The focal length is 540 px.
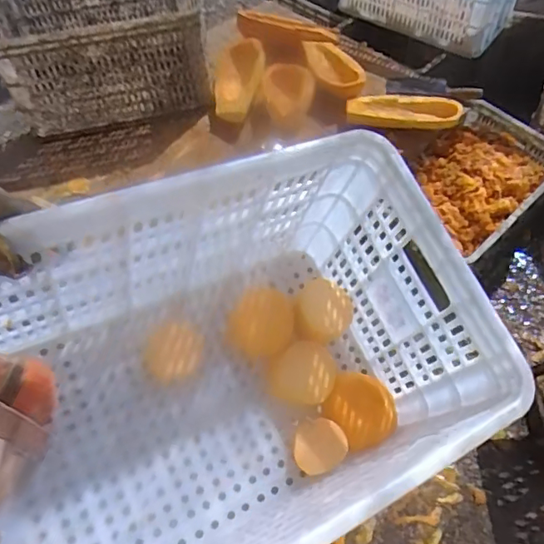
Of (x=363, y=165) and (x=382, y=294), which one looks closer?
(x=363, y=165)

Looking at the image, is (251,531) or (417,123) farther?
(417,123)

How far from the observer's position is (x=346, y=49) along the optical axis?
149.3 cm

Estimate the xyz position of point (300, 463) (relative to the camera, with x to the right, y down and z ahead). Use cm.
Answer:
(3.9, 25.4, 70.7)

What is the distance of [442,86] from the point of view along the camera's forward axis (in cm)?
143.5

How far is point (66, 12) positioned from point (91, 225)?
116.3 cm

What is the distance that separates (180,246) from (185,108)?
89.0cm

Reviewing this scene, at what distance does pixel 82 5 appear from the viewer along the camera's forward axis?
1415mm

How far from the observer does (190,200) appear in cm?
56.0

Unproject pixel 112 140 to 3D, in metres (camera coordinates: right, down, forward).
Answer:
(-0.400, -0.334, 1.409)

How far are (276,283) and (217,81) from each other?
0.78 meters

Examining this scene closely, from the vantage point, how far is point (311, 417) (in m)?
0.72

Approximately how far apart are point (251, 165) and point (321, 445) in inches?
15.14

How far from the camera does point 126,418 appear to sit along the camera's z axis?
69.5 centimetres

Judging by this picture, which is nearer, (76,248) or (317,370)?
(76,248)

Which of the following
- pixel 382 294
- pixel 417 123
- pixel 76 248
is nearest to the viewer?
pixel 76 248

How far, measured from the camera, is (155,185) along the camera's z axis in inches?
19.86

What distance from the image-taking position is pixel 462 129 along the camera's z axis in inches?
58.63

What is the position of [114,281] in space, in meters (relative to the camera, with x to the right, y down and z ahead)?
(-0.181, 0.011, 0.642)

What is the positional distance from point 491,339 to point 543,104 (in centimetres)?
117.2

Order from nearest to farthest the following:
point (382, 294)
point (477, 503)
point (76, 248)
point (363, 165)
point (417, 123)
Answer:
point (76, 248), point (363, 165), point (382, 294), point (477, 503), point (417, 123)

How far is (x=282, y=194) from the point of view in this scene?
2.154ft

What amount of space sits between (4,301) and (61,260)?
0.264ft
